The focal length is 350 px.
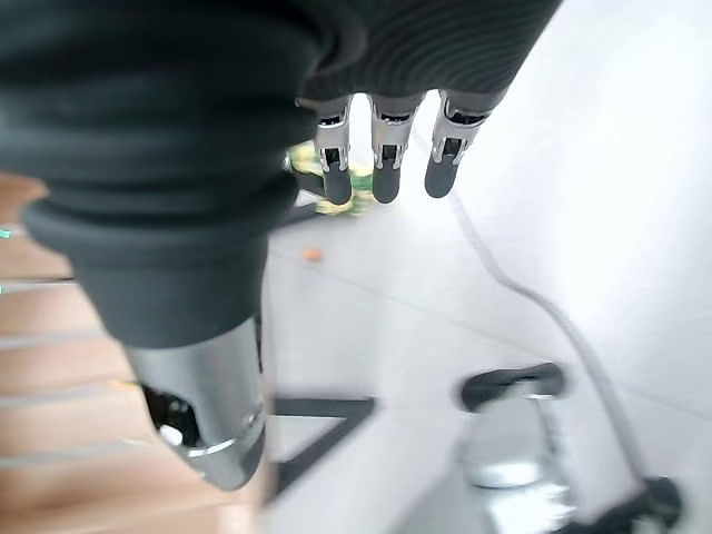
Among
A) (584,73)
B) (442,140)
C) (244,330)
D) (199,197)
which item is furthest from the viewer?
(584,73)

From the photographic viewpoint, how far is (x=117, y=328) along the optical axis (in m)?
0.068

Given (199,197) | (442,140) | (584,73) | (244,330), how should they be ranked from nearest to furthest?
(199,197) → (244,330) → (442,140) → (584,73)

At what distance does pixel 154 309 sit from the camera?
65mm

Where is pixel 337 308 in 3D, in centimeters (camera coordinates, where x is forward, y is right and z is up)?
(71.3, -0.4, -5.0)

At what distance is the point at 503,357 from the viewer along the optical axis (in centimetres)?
66.3

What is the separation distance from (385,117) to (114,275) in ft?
0.411

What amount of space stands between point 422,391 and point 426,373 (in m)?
0.036

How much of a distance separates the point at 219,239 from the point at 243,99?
0.073 feet

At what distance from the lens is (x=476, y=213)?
2.150ft

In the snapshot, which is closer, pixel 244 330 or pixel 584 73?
pixel 244 330

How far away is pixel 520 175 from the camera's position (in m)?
0.638

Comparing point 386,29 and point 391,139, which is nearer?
point 386,29

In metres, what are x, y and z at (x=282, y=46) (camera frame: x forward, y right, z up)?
(0.052, -0.009, 0.035)

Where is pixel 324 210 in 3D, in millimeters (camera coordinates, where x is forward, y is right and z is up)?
(667, -29, 140)

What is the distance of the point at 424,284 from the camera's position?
2.240 feet

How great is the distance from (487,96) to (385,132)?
0.057 m

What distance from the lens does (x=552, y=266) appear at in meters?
0.635

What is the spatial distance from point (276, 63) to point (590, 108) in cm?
75.9

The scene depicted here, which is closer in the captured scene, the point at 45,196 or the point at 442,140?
the point at 45,196

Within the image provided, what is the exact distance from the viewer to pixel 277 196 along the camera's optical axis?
65 mm

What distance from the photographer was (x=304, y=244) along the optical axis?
2.348 ft

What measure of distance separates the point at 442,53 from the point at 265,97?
45 millimetres
